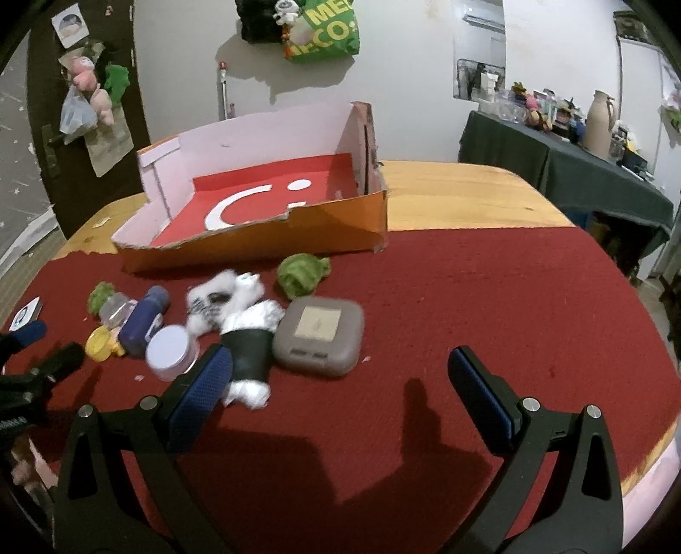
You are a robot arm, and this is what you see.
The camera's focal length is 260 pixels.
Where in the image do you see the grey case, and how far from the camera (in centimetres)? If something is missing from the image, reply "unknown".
321,335, 13.8 cm
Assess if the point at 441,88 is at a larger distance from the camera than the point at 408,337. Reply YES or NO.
YES.
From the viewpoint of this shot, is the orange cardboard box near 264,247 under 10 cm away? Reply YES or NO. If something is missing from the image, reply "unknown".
NO.
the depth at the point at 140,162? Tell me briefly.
The z-distance from the camera to the point at 140,162 is 23.0 cm.
